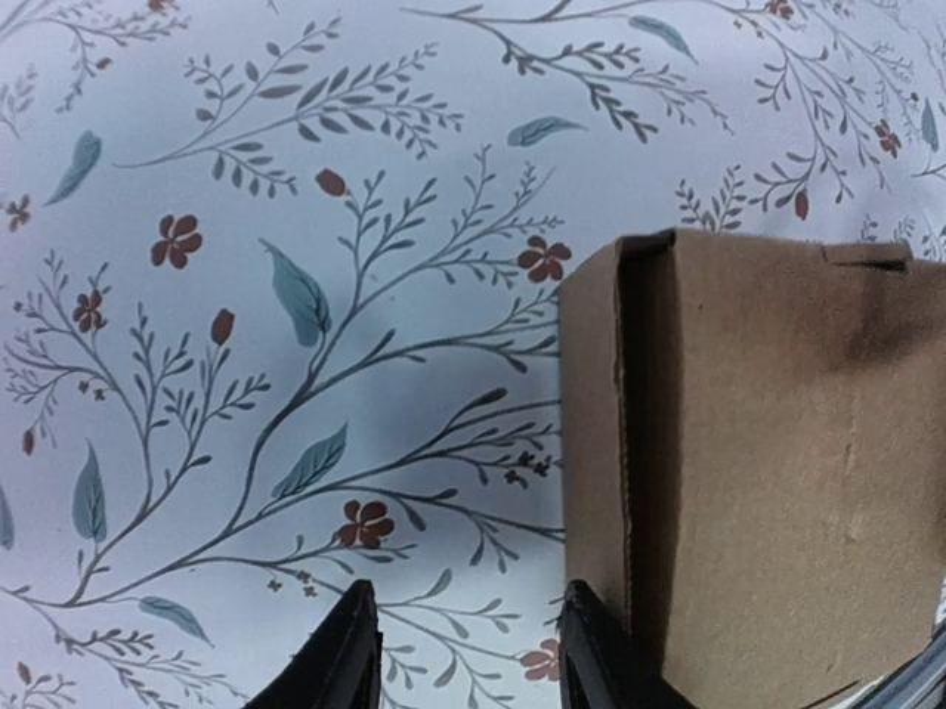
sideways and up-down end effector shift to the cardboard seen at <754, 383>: 4.9 cm right and 4.9 cm up
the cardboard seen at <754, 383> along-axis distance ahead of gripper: 0.5 cm
